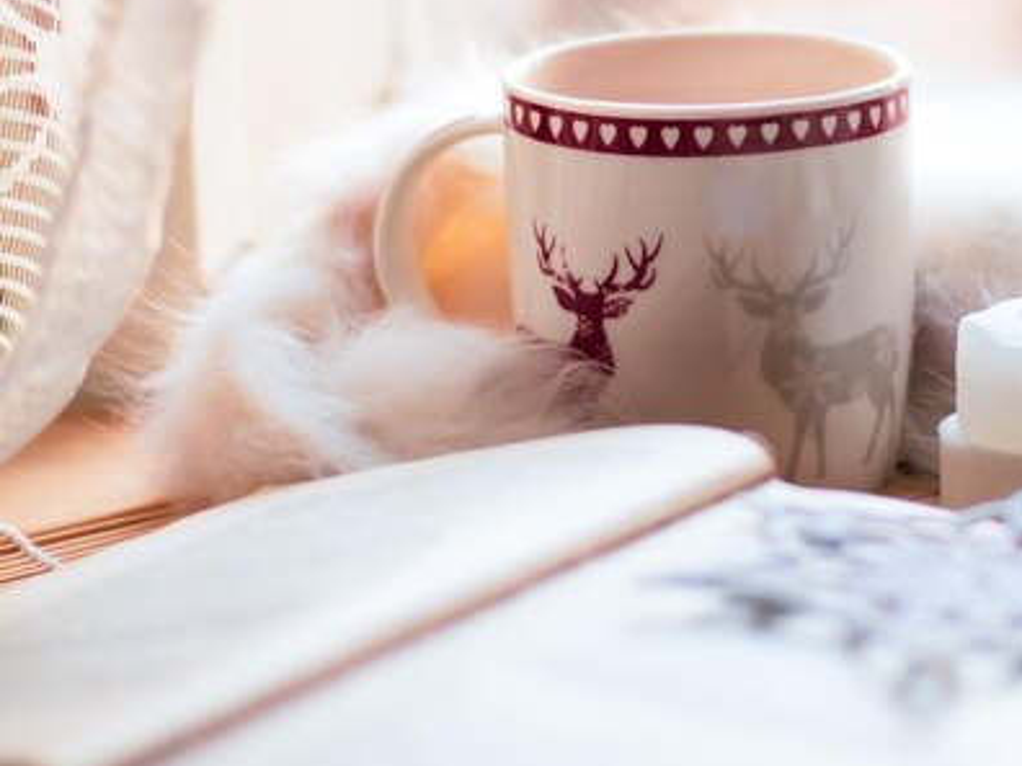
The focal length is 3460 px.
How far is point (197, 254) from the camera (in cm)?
84.7
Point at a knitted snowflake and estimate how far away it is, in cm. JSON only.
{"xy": [987, 589], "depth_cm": 62.2}
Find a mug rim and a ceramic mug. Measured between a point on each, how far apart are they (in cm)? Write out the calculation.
Mug rim: pixel (708, 109), depth ≈ 71.0 cm
Ceramic mug: pixel (708, 233), depth ≈ 71.9 cm
Offset in the image plane ≈ 2.5 cm
Depth offset = 71.9 - 71.0 = 0.9 cm
Distance = √(offset in the image plane² + depth offset²) = √(2.5² + 0.9²) = 2.7 cm
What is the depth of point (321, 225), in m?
0.790
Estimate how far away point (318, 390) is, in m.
0.752
